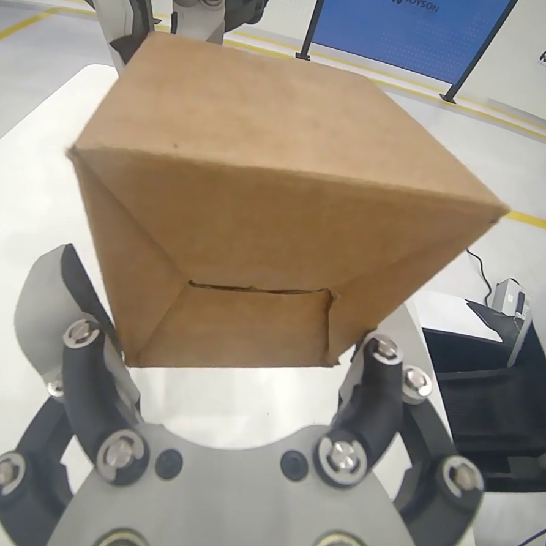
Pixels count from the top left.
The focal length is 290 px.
- width (the cardboard at (267,206)): 9.5 cm.
- the cardboard at (267,206) depth from viewpoint: 5.6 cm.
